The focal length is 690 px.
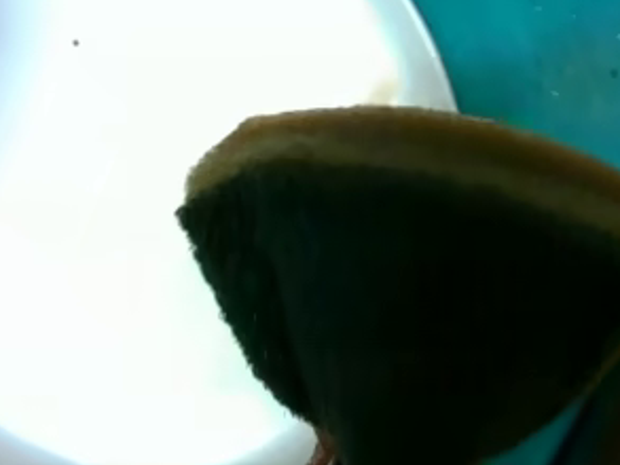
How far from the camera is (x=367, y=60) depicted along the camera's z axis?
17.4 centimetres

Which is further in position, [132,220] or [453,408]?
[132,220]

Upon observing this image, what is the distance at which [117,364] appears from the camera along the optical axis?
0.20 m

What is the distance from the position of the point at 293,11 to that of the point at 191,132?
4.2cm

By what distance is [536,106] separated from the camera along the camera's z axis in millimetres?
169

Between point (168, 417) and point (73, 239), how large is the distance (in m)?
0.06

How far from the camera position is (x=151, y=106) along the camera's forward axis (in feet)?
0.62

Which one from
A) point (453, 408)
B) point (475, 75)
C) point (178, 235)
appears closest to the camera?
point (453, 408)

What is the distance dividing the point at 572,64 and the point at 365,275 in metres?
0.12

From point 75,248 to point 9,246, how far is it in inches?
0.76

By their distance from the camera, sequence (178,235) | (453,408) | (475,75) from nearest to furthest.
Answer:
1. (453,408)
2. (475,75)
3. (178,235)

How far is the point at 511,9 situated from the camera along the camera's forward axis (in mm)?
168

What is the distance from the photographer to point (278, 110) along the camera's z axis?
0.597 feet

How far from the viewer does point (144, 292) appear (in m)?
0.20

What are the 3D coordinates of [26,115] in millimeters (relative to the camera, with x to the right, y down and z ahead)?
(-76, -32, 196)

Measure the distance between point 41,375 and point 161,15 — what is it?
10.6 cm

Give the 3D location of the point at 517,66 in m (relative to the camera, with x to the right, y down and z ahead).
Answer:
(0.053, -0.042, 0.169)

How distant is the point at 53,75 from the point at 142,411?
9.5cm

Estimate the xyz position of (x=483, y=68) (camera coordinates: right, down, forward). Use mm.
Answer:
(44, -42, 171)

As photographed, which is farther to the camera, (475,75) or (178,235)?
(178,235)

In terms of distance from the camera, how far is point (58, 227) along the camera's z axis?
0.652 feet

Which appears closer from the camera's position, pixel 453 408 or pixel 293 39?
pixel 453 408

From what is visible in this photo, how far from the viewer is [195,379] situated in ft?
0.64
